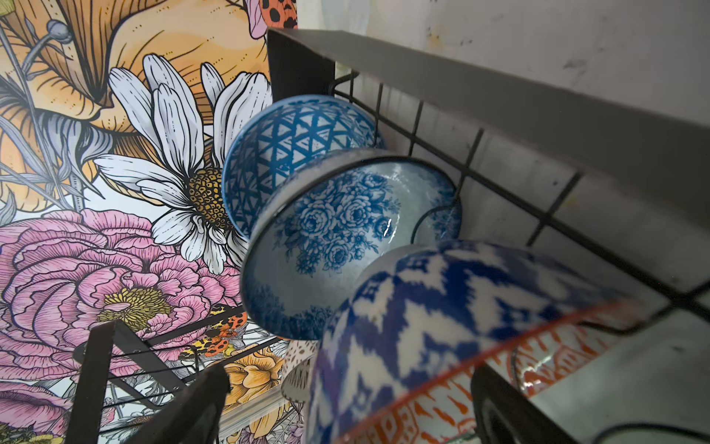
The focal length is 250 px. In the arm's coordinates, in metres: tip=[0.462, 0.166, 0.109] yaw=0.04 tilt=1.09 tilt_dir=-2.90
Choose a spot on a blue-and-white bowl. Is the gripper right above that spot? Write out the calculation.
Blue-and-white bowl: at (307, 127)
Where the gripper would land: (506, 281)
Error right in the image ~ -0.129 m
Error up in the image ~ 0.050 m
Image right, in the arm's axes = (cos(yaw), sin(yaw)) = (cos(0.04), sin(0.04)) = (0.999, 0.040)
Image up, in the arm's axes = (-sin(yaw), cos(yaw)) = (-0.040, 0.999)
Move = error right * image right + error up * image up = -0.129 * (0.999, 0.040) + 0.050 * (-0.040, 0.999) = (-0.131, 0.045) m
Target = tip + move = (0.462, 0.166) + (-0.131, 0.045) = (0.331, 0.211) m
Length of the move = sqrt((-0.131)**2 + 0.045**2) = 0.139 m
Lined up (within 0.02 m)? 0.139 >= 0.02, so no
